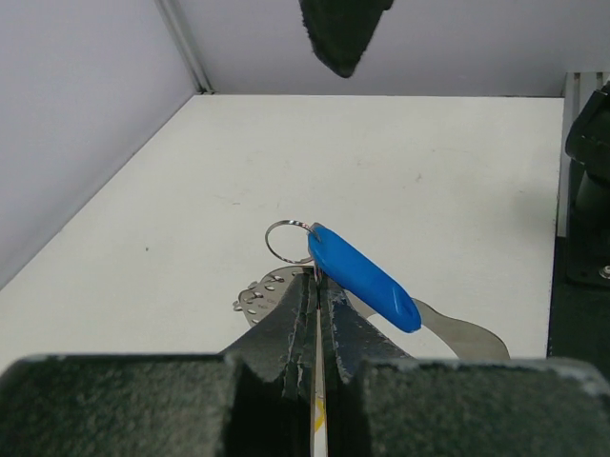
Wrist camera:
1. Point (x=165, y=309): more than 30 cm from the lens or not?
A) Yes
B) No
A) Yes
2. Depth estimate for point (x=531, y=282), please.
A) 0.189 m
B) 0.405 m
B) 0.405 m
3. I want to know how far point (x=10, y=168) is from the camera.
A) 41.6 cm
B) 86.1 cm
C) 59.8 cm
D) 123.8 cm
C) 59.8 cm
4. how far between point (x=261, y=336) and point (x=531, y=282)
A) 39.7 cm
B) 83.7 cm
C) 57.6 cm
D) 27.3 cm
A) 39.7 cm
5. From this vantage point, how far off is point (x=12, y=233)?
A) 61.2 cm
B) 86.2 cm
A) 61.2 cm
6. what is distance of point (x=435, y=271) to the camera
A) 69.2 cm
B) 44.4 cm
B) 44.4 cm
